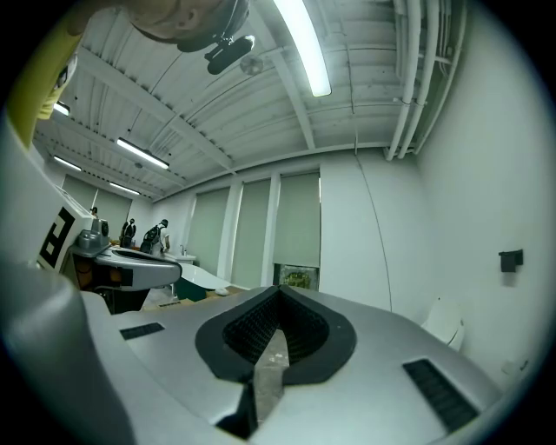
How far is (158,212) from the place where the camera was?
4.155 m

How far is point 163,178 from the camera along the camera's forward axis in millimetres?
3108

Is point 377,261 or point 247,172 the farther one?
point 247,172

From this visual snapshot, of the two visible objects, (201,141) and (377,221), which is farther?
(201,141)

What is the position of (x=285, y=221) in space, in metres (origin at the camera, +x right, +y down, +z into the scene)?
(0.105, -0.019, 2.131)

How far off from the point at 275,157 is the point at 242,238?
1.540 m

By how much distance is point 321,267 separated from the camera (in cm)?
161.4

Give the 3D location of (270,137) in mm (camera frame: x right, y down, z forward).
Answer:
(-135, -1368, 1911)

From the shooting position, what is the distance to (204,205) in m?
3.054

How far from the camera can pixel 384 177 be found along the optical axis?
151.4 cm

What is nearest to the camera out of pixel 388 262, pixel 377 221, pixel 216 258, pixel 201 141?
pixel 388 262

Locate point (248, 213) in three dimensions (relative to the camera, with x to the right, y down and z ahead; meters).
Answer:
(-0.559, -0.167, 2.408)

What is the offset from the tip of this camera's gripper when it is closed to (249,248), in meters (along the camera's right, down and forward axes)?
(-0.491, 0.387, 2.084)

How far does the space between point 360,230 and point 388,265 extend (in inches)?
21.72

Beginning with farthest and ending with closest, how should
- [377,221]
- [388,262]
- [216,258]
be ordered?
[216,258]
[377,221]
[388,262]

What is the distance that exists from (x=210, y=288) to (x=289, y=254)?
1.295 metres

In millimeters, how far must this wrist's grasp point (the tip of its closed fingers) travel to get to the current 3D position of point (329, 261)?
1680

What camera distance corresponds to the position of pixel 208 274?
7.317ft

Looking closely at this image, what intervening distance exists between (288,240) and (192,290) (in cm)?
166.0

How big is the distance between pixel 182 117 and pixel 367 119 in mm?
2685

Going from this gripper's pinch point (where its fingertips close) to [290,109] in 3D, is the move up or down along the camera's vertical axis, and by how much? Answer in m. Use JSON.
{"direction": "up", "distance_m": 1.530}

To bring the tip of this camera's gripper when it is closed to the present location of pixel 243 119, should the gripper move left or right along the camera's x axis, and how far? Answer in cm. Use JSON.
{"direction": "left", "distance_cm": 50.1}

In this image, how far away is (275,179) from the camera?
2.268 m

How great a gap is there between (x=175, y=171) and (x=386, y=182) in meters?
4.478

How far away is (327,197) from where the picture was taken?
5.950 ft

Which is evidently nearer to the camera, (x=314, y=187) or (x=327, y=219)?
(x=327, y=219)

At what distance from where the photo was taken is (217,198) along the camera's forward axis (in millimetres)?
2897
